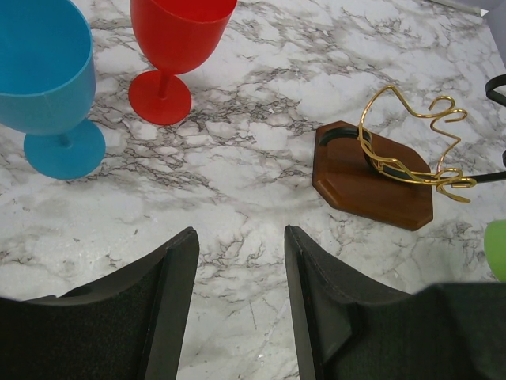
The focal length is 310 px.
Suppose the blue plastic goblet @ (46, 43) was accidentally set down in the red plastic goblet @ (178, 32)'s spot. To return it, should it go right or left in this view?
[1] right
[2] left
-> [2] left
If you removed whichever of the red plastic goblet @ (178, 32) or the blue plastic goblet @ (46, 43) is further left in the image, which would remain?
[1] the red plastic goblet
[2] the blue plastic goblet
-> [1] the red plastic goblet
